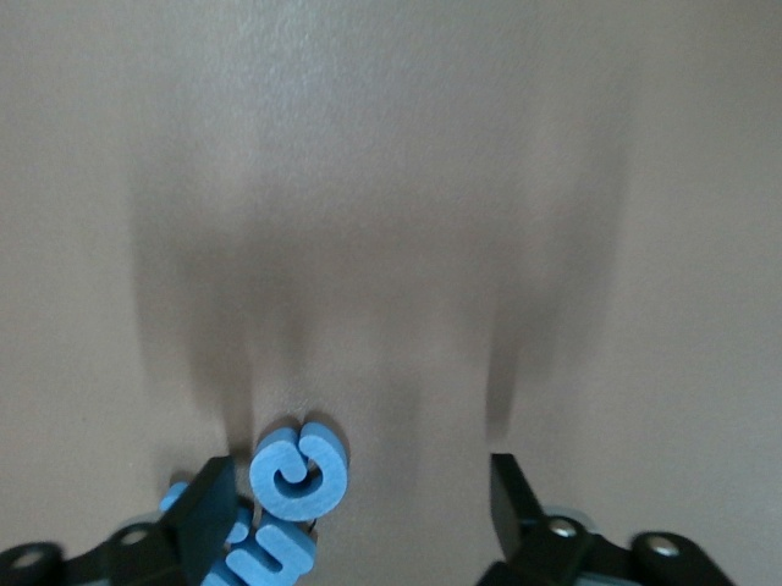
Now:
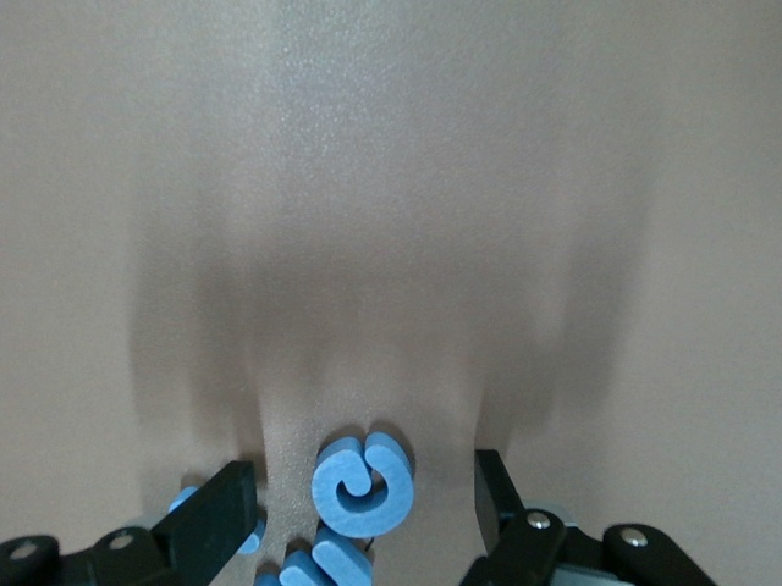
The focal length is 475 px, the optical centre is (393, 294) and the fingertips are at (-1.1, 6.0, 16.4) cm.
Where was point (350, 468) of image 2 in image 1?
[286, 457]
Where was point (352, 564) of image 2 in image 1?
[295, 545]
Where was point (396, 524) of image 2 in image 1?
[332, 507]
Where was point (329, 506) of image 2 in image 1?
[267, 493]
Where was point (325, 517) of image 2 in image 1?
[265, 503]
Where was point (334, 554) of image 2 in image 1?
[276, 537]
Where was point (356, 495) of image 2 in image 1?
[292, 482]
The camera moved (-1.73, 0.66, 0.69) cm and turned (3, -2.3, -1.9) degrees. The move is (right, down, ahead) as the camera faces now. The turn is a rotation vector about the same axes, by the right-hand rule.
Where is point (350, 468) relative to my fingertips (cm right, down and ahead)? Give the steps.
In image 1: (286, 457)
Lens distortion: small
With the camera's turn undone = (286, 457) rotated by (-3, 2.3, 1.9) degrees = (298, 480)
Shift in x = 298 - 350 = -52 px
Pixels from centre = 298 - 393 = -95 px
Depth = (focal length * move right - pixels from centre * move ahead) / shift = (475 * (-1.73) - (-95) * 0.69) / (-52) = (-821.75 - (-65.55)) / (-52) = -756.2 / (-52) = 14.5 cm
Right of the camera = (x - centre x) * depth / focal length = (350 - 393) * 14.5 / 475 = -1.3 cm
Down from the camera = (y - centre y) * depth / focal length = (468 - 294) * 14.5 / 475 = 5.3 cm
Offset = (right, down, depth) - fingertips = (-1.3, 5.3, 14.5) - (-1.1, 6.0, 16.4) = (-0.2, -0.7, -1.9) cm
Would closing now pinch that exact spot? yes
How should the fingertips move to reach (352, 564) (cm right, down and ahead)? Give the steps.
In image 1: (295, 545)
Lens distortion: small
With the camera's turn undone = (295, 545) rotated by (-3, 2.3, 1.9) degrees = (303, 572)
Shift in x = 303 - 352 = -49 px
Pixels from centre = 303 - 393 = -90 px
Depth = (focal length * move right - pixels from centre * move ahead) / shift = (475 * (-1.73) - (-90) * 0.69) / (-49) = (-821.75 - (-62.1)) / (-49) = -759.65 / (-49) = 15.5 cm
Right of the camera = (x - centre x) * depth / focal length = (352 - 393) * 15.5 / 475 = -1.3 cm
Down from the camera = (y - centre y) * depth / focal length = (564 - 294) * 15.5 / 475 = 8.8 cm
Offset = (right, down, depth) - fingertips = (-1.3, 8.8, 15.5) - (-1.1, 6.0, 16.4) = (-0.2, 2.8, -0.9) cm
Would closing now pinch that exact spot? no
